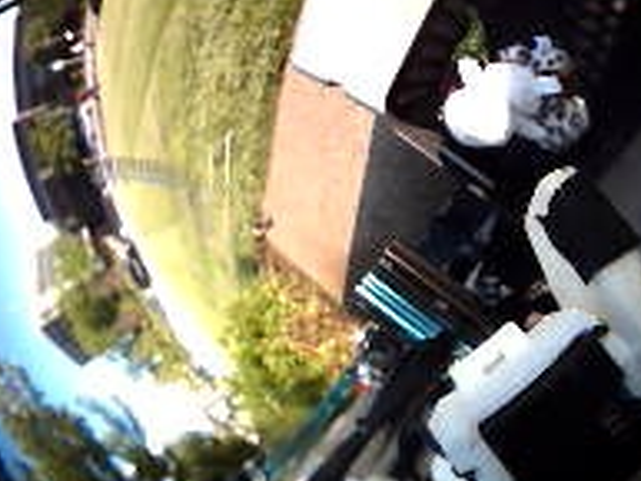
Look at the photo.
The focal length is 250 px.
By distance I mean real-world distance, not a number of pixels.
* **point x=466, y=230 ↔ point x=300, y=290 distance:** 1.77 m
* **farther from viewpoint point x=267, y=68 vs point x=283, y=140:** Point x=283, y=140
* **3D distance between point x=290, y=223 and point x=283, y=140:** 0.62 m
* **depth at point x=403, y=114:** 0.34 m
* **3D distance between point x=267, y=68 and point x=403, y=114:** 1.29 m
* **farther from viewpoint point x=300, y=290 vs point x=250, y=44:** Point x=300, y=290
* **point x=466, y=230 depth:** 0.64 m
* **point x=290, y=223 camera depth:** 1.87 m
